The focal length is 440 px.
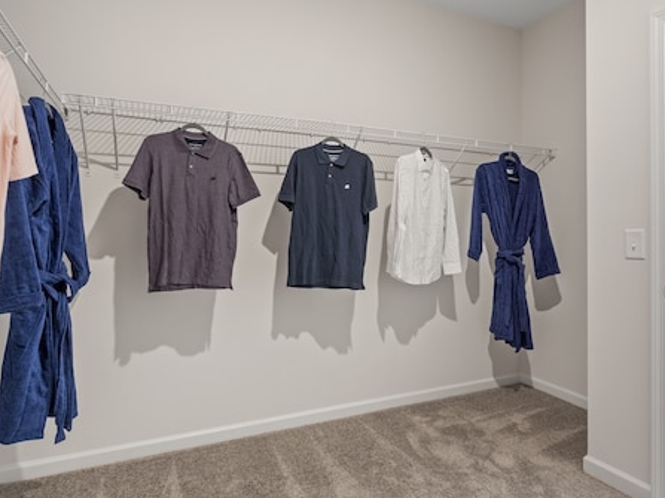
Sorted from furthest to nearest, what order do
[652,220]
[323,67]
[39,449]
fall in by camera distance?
[323,67], [39,449], [652,220]

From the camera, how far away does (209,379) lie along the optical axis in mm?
2443

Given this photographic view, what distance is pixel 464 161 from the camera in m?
3.07

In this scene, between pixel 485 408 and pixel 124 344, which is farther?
pixel 485 408

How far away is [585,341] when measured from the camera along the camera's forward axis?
113 inches

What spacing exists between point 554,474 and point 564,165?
1928 mm

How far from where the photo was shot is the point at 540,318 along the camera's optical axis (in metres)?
3.16

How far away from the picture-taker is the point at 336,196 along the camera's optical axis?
94.4 inches

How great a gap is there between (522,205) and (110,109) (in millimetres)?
2396

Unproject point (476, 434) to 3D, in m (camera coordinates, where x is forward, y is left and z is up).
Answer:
(2.48, -0.81, -1.04)

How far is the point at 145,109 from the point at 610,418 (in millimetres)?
2689

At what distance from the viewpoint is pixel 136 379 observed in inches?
90.4

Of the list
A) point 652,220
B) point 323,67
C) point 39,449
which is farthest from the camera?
point 323,67

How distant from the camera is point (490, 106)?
316 centimetres

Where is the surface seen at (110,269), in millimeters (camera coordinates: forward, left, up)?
(2229, 1099, -99)

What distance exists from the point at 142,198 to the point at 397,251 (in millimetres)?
1391

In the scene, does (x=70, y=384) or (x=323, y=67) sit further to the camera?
(x=323, y=67)

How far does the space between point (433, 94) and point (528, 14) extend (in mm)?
921

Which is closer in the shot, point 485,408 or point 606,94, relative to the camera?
point 606,94

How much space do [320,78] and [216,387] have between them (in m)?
1.88

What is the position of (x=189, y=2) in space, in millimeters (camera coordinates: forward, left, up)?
(2327, 761, 1323)

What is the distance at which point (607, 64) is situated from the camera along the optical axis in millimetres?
1938

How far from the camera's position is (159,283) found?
206 centimetres
